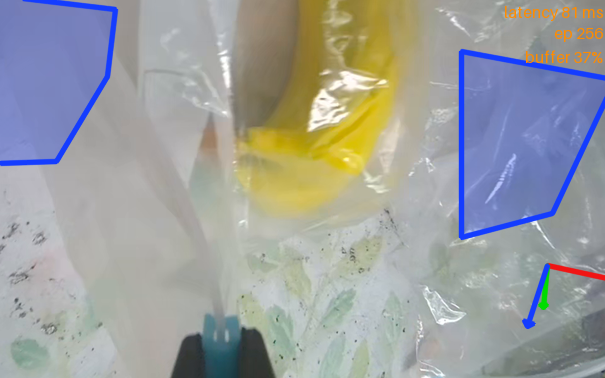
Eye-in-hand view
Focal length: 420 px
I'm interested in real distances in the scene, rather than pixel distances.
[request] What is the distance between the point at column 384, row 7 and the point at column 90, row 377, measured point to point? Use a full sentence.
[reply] The distance of the point at column 384, row 7 from the point at column 90, row 377 is about 25.7 cm.
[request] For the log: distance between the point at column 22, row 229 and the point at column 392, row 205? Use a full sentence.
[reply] distance from the point at column 22, row 229 to the point at column 392, row 205 is roughly 29.0 cm
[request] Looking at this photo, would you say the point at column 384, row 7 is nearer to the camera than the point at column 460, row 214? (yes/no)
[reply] Yes.
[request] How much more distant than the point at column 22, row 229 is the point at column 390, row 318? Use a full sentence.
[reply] The offset in depth of the point at column 390, row 318 relative to the point at column 22, row 229 is 21.4 cm.
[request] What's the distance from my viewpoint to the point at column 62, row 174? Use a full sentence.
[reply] Measured from the camera, the point at column 62, row 174 is 20.6 cm away.
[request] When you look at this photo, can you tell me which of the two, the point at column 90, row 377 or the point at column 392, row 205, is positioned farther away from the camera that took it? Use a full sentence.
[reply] From the camera's viewpoint, the farther of the point at column 90, row 377 and the point at column 392, row 205 is the point at column 392, row 205.
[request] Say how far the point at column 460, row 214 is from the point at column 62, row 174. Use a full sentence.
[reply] The real-world distance between the point at column 460, row 214 and the point at column 62, row 174 is approximately 38.0 cm.
